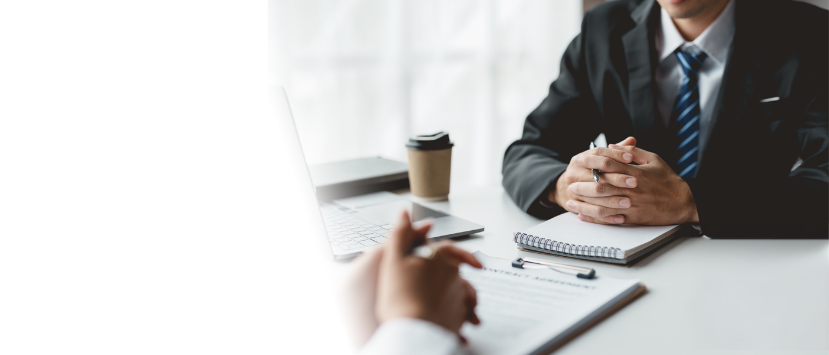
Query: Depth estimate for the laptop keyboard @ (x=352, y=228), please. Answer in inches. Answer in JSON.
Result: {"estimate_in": 38.6}
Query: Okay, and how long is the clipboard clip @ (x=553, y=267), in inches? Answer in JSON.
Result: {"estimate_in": 3.6}
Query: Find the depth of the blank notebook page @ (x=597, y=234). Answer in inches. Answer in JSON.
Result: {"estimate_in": 34.9}
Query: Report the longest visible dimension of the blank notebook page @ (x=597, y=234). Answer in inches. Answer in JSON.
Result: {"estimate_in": 7.5}
